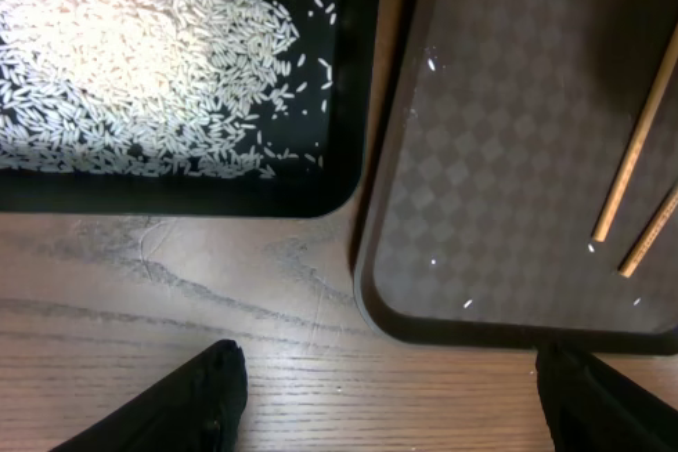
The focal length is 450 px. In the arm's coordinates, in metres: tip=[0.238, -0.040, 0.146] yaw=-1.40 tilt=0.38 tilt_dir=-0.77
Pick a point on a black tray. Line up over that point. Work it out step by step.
Black tray: pixel (306, 194)
Where the gripper would land: (309, 224)
Offset right in the image ≈ 0.003 m
Offset up in the image ≈ 0.007 m
Image right, in the arm's axes = (cos(yaw), sin(yaw)) = (cos(-1.40), sin(-1.40)) = (0.170, -0.985)
Image up, in the arm's axes = (-sin(yaw), cos(yaw)) = (0.985, 0.170)
Move = offset right × image right + offset up × image up = 0.003 × (0.170, -0.985) + 0.007 × (0.985, 0.170) = (0.007, -0.002) m
New position = tip + move = (0.238, -0.040) + (0.007, -0.002) = (0.245, -0.042) m
Distance to move = √(0.007² + (-0.002)²) = 0.007 m
Lined up before moving (within 0.02 m)? 0.007 < 0.02, so yes
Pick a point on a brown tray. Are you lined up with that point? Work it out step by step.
Brown tray: pixel (540, 35)
Where the gripper would land: (309, 224)
Offset right in the image ≈ 0.136 m
Offset up in the image ≈ 0.089 m
Image right, in the arm's axes = (cos(yaw), sin(yaw)) = (cos(-1.40), sin(-1.40)) = (0.170, -0.985)
Image up, in the arm's axes = (-sin(yaw), cos(yaw)) = (0.985, 0.170)
Move = offset right × image right + offset up × image up = 0.136 × (0.170, -0.985) + 0.089 × (0.985, 0.170) = (0.111, -0.119) m
New position = tip + move = (0.238, -0.040) + (0.111, -0.119) = (0.349, -0.159) m
Distance to move = √(0.111² + (-0.119)²) = 0.163 m
Lined up (within 0.02 m)? 0.163 ≥ 0.02, so no
